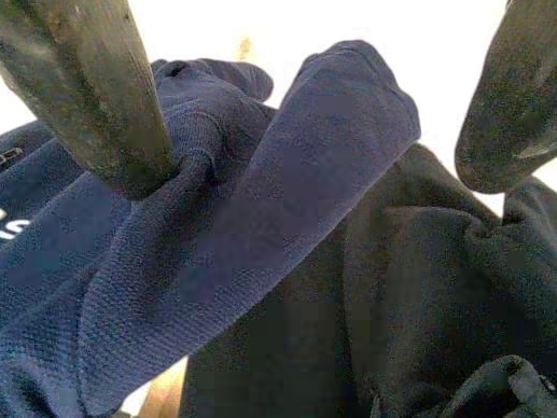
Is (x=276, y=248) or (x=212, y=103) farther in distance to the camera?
(x=212, y=103)

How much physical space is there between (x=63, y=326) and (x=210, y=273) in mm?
27

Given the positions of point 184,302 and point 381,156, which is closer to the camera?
point 184,302

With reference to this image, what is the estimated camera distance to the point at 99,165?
7.7 cm

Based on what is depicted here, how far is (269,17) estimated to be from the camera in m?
0.662

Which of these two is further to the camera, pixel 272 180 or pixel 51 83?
pixel 272 180

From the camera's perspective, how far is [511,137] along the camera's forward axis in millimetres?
79

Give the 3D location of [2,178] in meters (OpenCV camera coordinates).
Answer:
(-0.097, -0.011, 0.152)

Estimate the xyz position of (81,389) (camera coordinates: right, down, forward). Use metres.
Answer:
(-0.033, 0.030, 0.071)

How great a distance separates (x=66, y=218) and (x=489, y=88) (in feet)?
0.332

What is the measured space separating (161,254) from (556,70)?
0.241 feet

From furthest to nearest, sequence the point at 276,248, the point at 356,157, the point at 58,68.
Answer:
the point at 356,157 → the point at 276,248 → the point at 58,68

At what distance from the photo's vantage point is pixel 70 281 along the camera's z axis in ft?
0.269

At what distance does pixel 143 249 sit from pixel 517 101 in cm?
7.2

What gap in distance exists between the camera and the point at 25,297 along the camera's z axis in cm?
9.3

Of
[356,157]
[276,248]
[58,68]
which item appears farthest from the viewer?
[356,157]

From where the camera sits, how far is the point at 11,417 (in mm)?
75

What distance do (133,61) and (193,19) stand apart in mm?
663

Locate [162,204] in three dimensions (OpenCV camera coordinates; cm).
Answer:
(-2.4, -0.1, 8.9)

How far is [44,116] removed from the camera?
0.217ft

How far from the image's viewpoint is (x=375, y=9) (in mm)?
647

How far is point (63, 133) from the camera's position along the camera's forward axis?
0.069m
